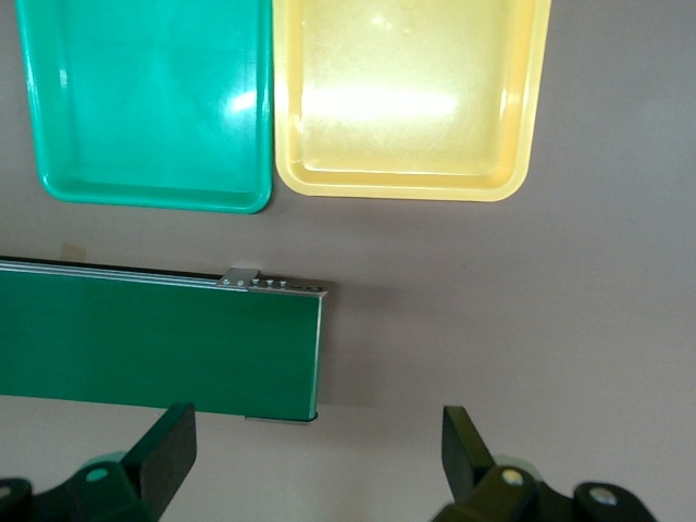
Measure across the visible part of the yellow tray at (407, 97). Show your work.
Physical span ≈ 26.5 cm
Opposite edges: (275, 100), (536, 100)
Span in the image = 536 − 275 = 261 px
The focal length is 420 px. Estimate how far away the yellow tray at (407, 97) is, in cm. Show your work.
Depth = focal length × physical span / span in the image = 420 × 26.5 / 261 = 42.6 cm
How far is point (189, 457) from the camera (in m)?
0.146
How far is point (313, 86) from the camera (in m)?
0.446
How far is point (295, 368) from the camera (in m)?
0.462
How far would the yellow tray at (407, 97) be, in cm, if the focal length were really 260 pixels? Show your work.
Depth = focal length × physical span / span in the image = 260 × 26.5 / 261 = 26.4 cm
